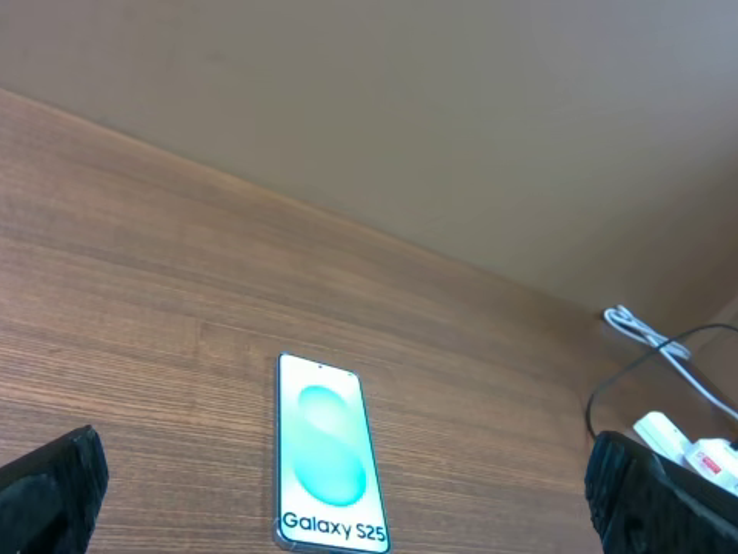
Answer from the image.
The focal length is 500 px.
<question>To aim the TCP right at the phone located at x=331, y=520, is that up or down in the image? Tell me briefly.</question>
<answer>Down, in its own frame.</answer>
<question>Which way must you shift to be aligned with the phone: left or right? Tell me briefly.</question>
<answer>Pretty sure it's left.</answer>
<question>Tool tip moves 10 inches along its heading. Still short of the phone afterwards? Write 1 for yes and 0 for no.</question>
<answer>0</answer>
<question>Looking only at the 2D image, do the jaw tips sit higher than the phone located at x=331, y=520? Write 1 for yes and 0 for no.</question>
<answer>1.</answer>
